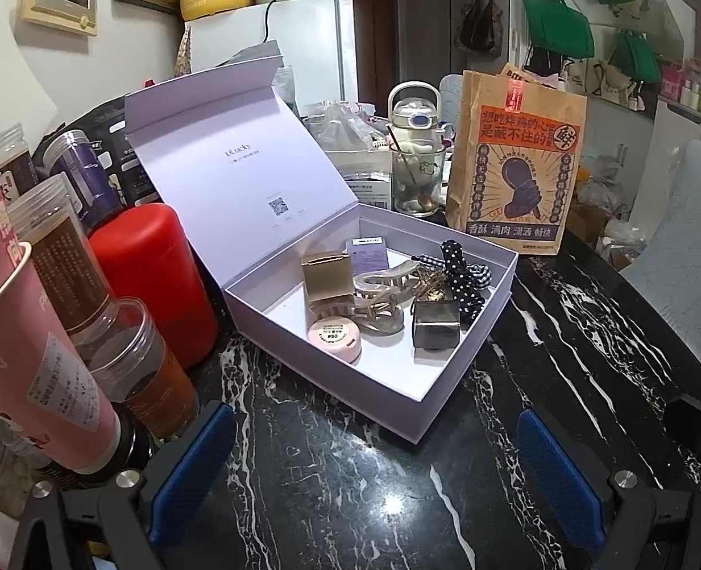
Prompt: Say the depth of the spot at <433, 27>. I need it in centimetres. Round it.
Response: 259 centimetres

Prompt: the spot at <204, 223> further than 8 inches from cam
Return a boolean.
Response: true

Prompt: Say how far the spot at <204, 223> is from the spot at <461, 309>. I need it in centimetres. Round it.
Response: 28 centimetres

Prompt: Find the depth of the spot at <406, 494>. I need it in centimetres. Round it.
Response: 22 centimetres

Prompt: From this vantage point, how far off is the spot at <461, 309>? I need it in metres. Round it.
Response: 0.33 metres

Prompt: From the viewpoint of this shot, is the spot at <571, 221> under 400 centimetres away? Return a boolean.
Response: true

